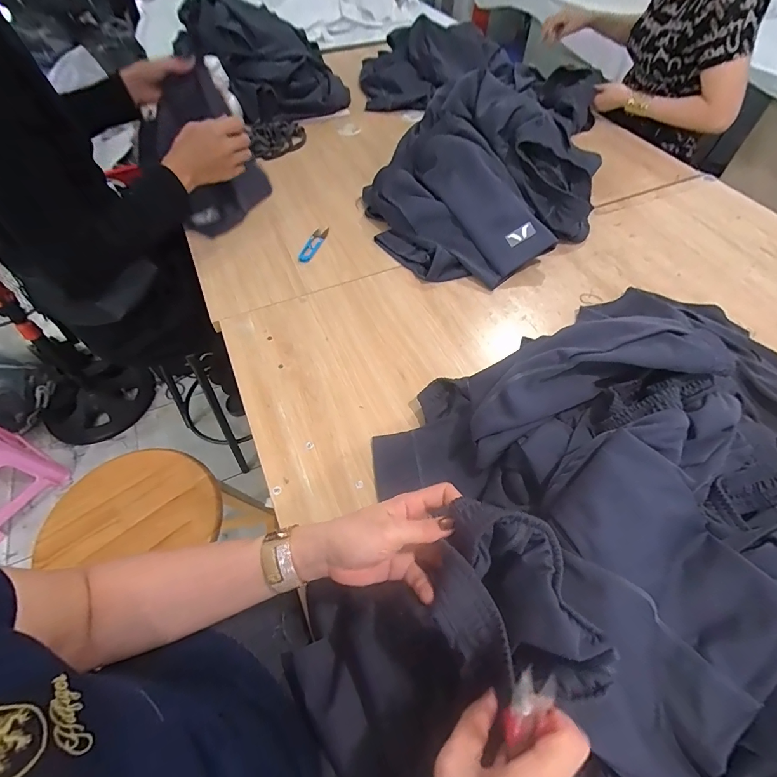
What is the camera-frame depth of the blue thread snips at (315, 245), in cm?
83.9
